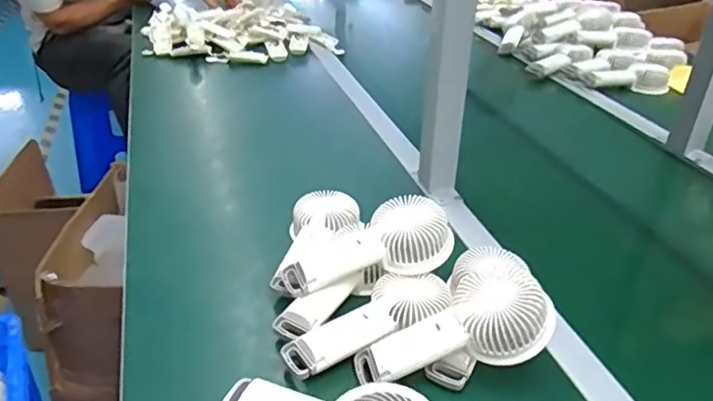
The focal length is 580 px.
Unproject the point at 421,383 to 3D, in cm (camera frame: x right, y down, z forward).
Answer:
(5.9, 16.8, 52.9)

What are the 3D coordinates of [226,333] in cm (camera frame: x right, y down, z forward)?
(-19.9, 20.5, 88.8)

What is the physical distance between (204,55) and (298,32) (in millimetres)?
236

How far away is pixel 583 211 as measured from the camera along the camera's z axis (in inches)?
42.88

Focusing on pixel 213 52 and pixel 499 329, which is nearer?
pixel 499 329

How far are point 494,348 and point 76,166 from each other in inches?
65.95

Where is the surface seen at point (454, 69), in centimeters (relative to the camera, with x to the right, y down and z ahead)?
(12.0, -16.1, 70.6)

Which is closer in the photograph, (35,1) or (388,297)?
(388,297)

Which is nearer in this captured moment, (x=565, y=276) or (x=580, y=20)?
(x=565, y=276)

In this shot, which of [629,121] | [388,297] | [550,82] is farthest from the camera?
[550,82]

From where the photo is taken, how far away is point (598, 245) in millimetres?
1077

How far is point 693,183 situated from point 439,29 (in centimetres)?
53.0

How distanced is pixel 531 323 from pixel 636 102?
816mm

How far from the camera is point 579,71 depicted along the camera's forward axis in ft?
3.775

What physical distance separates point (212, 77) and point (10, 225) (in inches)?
23.67

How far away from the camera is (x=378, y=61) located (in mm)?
2413

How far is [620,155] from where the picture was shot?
3.296ft

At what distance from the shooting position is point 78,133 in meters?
1.804

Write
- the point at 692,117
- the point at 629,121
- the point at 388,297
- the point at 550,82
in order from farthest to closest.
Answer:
the point at 550,82
the point at 629,121
the point at 692,117
the point at 388,297

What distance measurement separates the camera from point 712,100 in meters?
0.856

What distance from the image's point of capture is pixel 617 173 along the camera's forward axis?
3.327 feet

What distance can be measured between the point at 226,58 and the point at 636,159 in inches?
32.78

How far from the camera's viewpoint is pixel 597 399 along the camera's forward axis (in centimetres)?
49.8
